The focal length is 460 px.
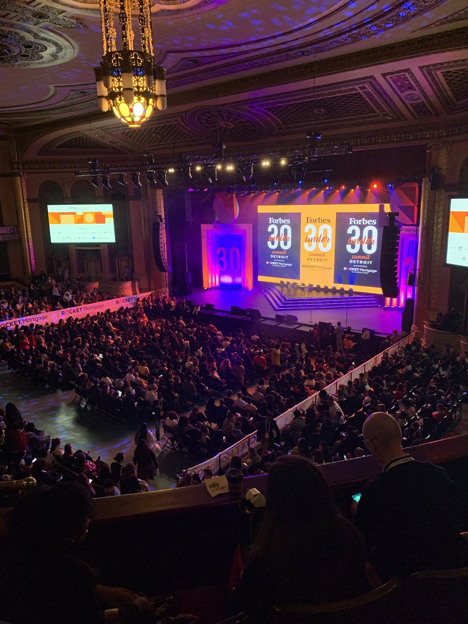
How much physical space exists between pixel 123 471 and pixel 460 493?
442 centimetres

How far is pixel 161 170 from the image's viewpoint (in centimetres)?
1481

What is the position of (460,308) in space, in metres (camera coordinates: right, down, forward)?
(6.46, -0.10, 13.02)

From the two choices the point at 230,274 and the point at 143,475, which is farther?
the point at 230,274

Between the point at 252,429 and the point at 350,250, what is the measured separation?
12.2 meters

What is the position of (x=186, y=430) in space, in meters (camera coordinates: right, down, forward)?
(-0.78, 1.98, 7.62)

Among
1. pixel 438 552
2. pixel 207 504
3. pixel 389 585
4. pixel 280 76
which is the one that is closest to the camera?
pixel 389 585

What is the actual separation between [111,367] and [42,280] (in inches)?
446

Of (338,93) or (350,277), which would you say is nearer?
(338,93)

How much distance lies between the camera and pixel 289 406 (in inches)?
341

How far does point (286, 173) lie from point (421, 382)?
750 centimetres

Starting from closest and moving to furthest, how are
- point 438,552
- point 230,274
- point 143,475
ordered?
point 438,552 < point 143,475 < point 230,274

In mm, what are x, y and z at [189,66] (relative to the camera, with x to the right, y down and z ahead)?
(-996, -5502, 10250)

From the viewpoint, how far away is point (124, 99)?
498 cm

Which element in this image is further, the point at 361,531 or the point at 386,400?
the point at 386,400

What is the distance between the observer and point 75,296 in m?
18.8

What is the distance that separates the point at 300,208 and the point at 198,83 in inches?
324

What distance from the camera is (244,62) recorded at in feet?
32.8

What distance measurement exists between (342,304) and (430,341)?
566 cm

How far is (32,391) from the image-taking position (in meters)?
11.5

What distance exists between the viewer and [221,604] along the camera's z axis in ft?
7.20

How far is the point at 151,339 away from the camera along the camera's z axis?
13.4 metres

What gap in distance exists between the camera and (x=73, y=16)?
7203mm
